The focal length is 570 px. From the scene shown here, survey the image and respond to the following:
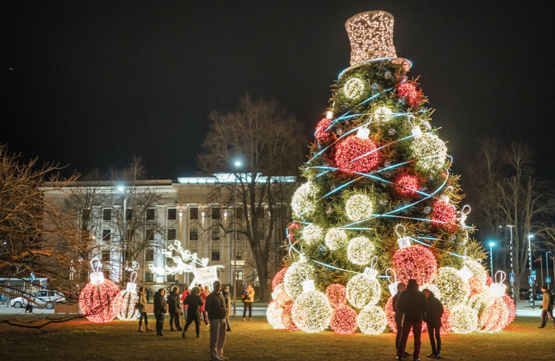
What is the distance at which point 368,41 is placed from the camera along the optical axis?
17.9m

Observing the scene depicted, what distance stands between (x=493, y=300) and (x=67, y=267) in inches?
489

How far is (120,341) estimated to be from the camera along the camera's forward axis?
1566 cm

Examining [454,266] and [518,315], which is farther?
[518,315]

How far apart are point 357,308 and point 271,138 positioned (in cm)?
2487

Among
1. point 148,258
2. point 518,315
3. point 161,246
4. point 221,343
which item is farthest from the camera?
point 148,258

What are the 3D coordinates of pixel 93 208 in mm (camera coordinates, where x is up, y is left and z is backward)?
(-2907, 18866, -58344)

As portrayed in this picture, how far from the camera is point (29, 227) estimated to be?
14797 millimetres

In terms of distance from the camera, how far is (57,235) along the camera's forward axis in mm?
15414

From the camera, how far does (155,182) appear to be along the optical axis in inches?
2589

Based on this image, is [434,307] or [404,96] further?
[404,96]

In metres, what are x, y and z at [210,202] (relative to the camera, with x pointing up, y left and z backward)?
(-1.63, 5.02, -42.44)

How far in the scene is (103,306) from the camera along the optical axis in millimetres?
17078

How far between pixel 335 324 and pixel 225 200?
26.9 m

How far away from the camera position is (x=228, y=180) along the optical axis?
43375mm

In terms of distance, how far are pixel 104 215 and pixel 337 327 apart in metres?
59.1

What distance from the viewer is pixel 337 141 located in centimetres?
1808

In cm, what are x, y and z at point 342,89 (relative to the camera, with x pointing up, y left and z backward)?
(291, -208, -1817)

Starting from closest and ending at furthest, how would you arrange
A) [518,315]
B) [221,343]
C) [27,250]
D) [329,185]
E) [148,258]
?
1. [221,343]
2. [27,250]
3. [329,185]
4. [518,315]
5. [148,258]

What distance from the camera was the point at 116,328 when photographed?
20.0m

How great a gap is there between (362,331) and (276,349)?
11.5ft

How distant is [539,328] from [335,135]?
9.45 m

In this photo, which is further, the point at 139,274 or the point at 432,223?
the point at 139,274
